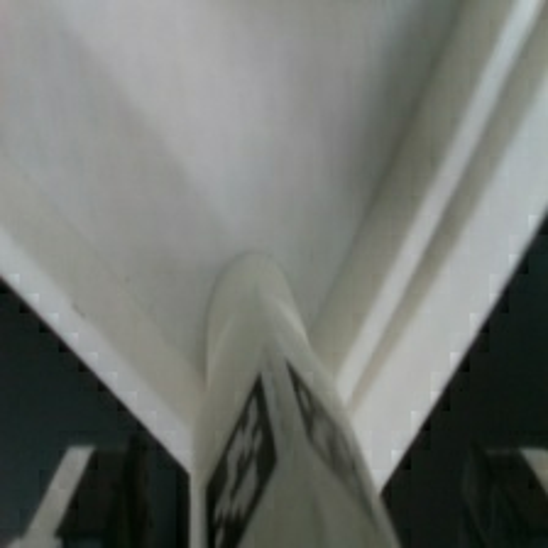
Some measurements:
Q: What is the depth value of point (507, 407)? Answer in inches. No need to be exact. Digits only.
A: 7
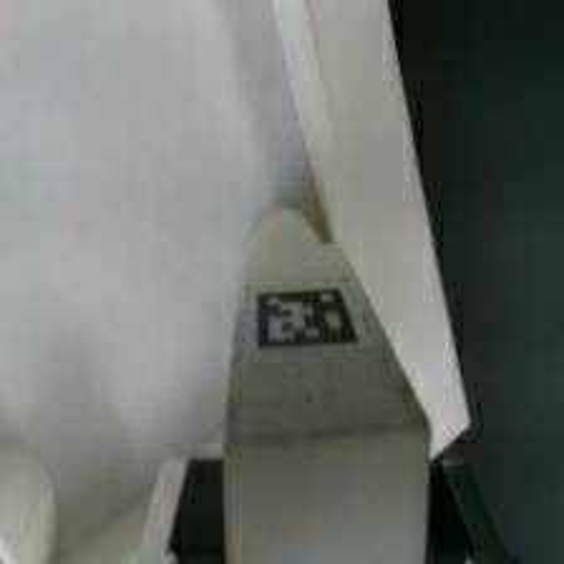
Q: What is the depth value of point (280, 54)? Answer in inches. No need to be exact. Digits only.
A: 5
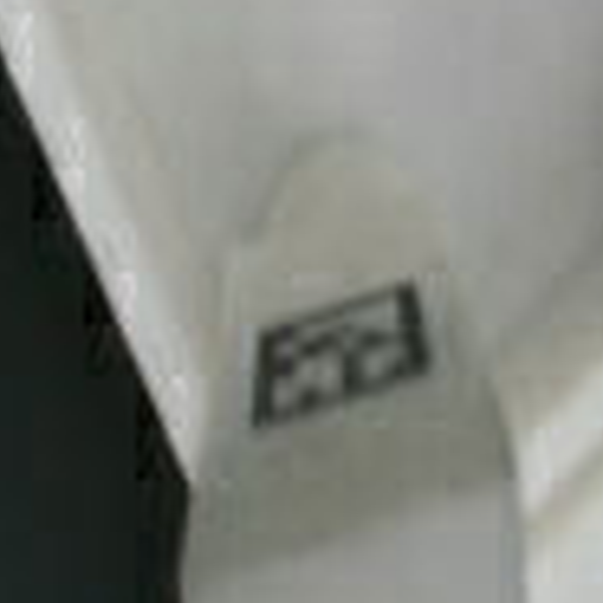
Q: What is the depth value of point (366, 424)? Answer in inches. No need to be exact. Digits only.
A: 4
